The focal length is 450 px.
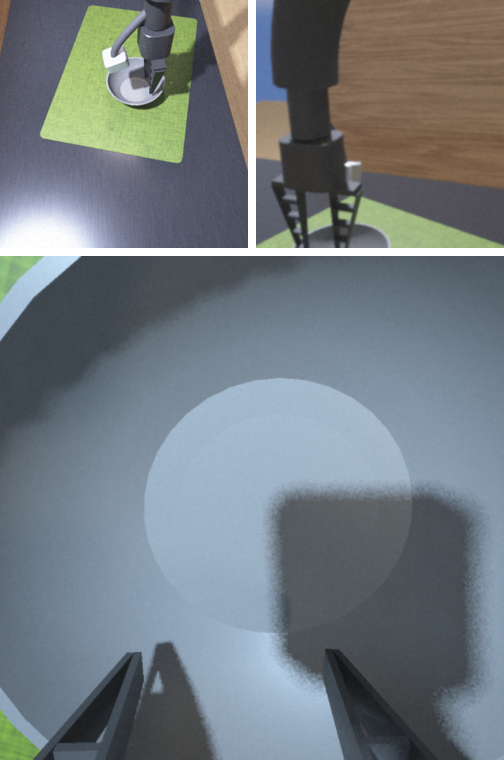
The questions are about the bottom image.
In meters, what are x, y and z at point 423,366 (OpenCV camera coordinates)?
(0.035, -0.029, 0.092)

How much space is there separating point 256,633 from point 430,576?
0.047 meters

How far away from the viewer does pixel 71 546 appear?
0.101 m

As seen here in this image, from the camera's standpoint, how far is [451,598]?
0.355 ft

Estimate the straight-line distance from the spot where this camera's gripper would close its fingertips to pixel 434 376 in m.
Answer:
0.075

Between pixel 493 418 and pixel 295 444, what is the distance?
0.137 ft

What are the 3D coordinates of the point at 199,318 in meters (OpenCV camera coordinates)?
(-0.010, -0.037, 0.086)

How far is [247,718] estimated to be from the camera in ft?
0.370

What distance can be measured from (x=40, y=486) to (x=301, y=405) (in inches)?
2.33

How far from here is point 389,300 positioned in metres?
0.082

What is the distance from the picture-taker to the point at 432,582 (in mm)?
111

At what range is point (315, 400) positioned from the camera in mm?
103

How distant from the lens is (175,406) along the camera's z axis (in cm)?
10.1

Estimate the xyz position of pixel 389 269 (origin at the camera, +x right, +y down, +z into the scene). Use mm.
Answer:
(23, -40, 76)

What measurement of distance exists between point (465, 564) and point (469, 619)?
13 mm

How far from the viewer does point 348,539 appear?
11.4 cm

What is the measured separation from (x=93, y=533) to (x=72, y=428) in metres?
0.026

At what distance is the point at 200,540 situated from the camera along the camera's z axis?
114 mm

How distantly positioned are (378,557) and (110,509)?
68mm
